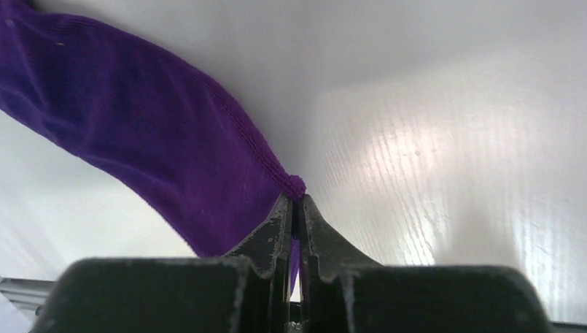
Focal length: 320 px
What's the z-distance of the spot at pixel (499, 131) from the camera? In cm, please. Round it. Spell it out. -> Sixteen centimetres
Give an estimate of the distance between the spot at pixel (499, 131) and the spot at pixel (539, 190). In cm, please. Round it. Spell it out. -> Four centimetres
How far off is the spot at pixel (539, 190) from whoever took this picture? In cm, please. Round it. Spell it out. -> Seventeen centimetres
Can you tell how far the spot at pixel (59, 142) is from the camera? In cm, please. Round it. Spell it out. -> Twenty-nine centimetres
